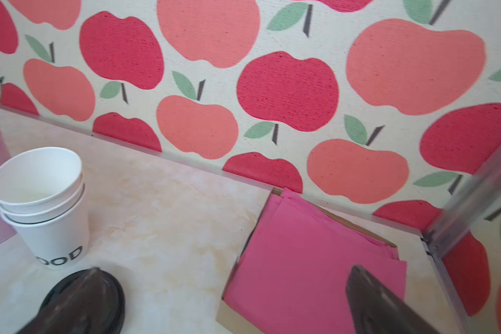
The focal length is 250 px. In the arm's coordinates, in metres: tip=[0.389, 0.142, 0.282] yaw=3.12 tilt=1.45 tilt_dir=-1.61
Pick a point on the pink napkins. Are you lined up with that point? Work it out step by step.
Pink napkins: pixel (308, 291)
Where the gripper would land, going straight down: below the image
Offset right in the image ≈ 0.145 m
Offset up in the image ≈ 0.113 m
Image right, in the arm's axes = (cos(yaw), sin(yaw)) = (cos(3.12), sin(3.12)) = (-1.000, 0.022)
Image up, in the arm's axes = (-sin(yaw), cos(yaw)) = (-0.022, -1.000)
Move = offset right × image right + offset up × image up = 0.145 × (-1.000, 0.022) + 0.113 × (-0.022, -1.000) = (-0.147, -0.110) m
Goal = tip + move = (0.389, 0.142) + (-0.147, -0.110) = (0.242, 0.032) m
Length of the move = √((-0.147)² + (-0.110)²) = 0.184 m
Lined up (within 0.02 m)? 0.184 ≥ 0.02, so no
